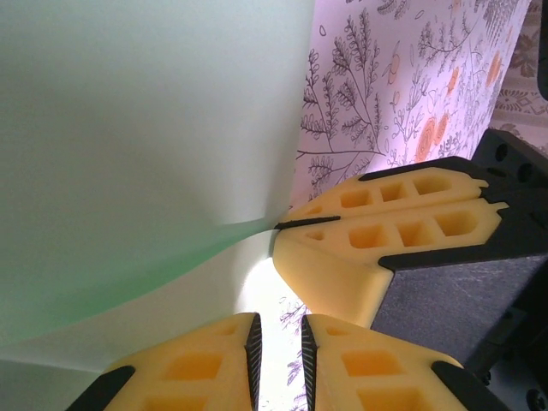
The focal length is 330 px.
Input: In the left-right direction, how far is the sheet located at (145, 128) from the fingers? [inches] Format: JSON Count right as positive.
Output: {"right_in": -1.1}
